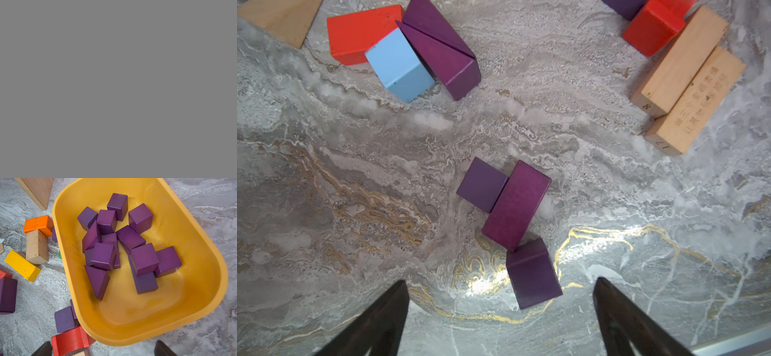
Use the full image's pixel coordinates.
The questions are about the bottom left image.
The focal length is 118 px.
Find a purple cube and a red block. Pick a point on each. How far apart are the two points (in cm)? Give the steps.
Purple cube: at (64, 319), depth ≈ 17.8 cm
Red block: at (69, 341), depth ≈ 18.0 cm
Difference across the image ≈ 3.3 cm
Depth difference = 18.0 − 17.8 = 0.2 cm
Total distance = √(difference across the image² + depth difference²) = √(3.3² + 0.2²) = 3.3 cm
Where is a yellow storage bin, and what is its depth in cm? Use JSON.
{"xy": [206, 250], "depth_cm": 12.6}
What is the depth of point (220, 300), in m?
0.108
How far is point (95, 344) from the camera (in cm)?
18.7
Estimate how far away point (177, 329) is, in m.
0.165
